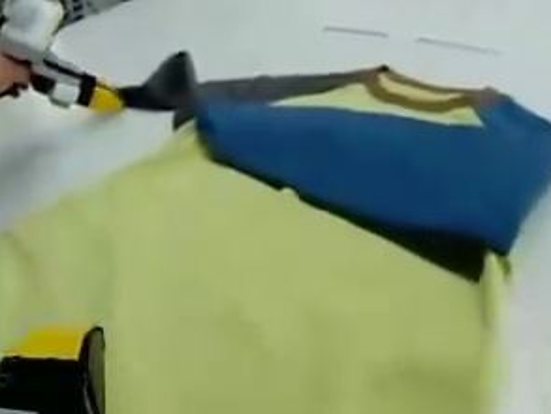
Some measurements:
delta depth the surface at (467, 0) vs the surface at (471, 78)? Roughly is fine.
24 cm
What's the range from the camera to the surface at (147, 373)? Roughly is fine.
18 cm
Estimate depth: the surface at (535, 19). Roughly is fine.
47 cm
What's the z-distance of the surface at (256, 238) from the camera? Roughly is fine.
24 cm
Estimate the distance from the camera to the surface at (531, 128). Roughly is fine.
25 cm
how far the surface at (535, 19) from the surface at (467, 0)
Roughly is fine.
16 cm
How far is the surface at (256, 238) away from the surface at (471, 78)? Roughly is fine.
28 cm
